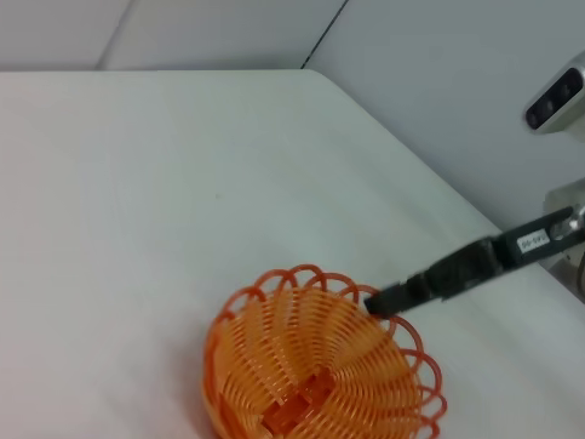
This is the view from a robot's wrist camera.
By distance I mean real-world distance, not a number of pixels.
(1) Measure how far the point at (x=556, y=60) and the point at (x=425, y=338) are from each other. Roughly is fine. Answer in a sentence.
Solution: The vector from the point at (x=556, y=60) to the point at (x=425, y=338) has a length of 39 centimeters.
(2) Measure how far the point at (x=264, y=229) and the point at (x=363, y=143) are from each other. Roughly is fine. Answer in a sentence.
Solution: The vector from the point at (x=264, y=229) to the point at (x=363, y=143) has a length of 30 centimeters.
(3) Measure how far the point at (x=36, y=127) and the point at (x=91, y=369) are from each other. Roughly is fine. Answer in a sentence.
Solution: The vector from the point at (x=36, y=127) to the point at (x=91, y=369) has a length of 19 centimeters.
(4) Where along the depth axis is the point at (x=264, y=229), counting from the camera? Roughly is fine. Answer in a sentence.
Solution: The photo places the point at (x=264, y=229) at a depth of 55 centimeters.
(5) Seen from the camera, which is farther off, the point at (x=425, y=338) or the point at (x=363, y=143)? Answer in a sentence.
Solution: From the camera's viewpoint, the farther of the point at (x=425, y=338) and the point at (x=363, y=143) is the point at (x=363, y=143).
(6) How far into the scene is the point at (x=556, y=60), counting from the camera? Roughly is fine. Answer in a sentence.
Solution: Relative to the camera, the point at (x=556, y=60) sits at a depth of 79 centimeters.
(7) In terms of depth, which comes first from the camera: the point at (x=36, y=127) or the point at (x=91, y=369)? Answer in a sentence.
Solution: Between the point at (x=91, y=369) and the point at (x=36, y=127), the nearer to the camera turns out to be the point at (x=91, y=369).
